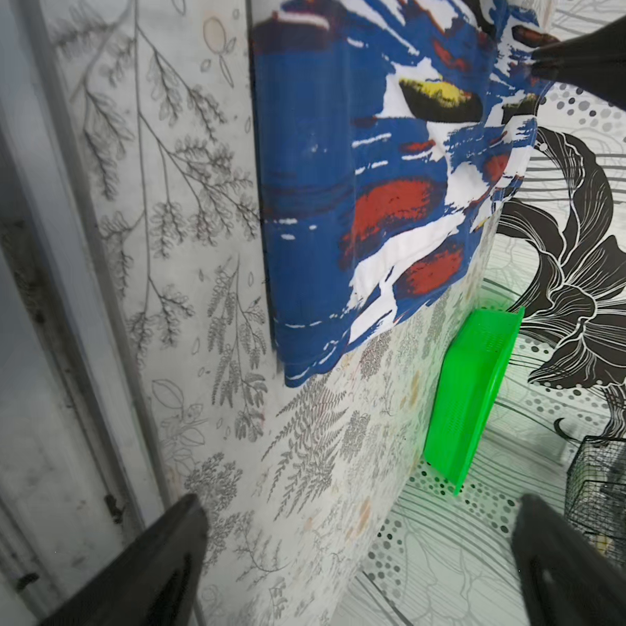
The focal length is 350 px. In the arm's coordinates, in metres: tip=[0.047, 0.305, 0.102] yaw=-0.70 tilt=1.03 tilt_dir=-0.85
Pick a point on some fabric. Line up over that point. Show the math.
Fabric: at (401, 96)
Going straight down, the gripper lands at: (152, 372)
Gap right in the picture: about 0.170 m
Gap up in the picture: about 0.079 m
Picture right, in the arm's axes = (cos(yaw), sin(yaw)) = (cos(-0.70), sin(-0.70)) = (0.765, -0.644)
Picture up, in the arm's axes = (-sin(yaw), cos(yaw)) = (0.644, 0.765)
Move = gap right * picture right + gap up * picture up = 0.170 * (0.765, -0.644) + 0.079 * (0.644, 0.765) = (0.181, -0.049) m
Goal = tip + move = (0.047, 0.305) + (0.181, -0.049) = (0.228, 0.256) m
Distance to move = sqrt(0.181^2 + (-0.049)^2) = 0.188 m
Lined up to begin with (within 0.02 m)? 0.188 >= 0.02, so no
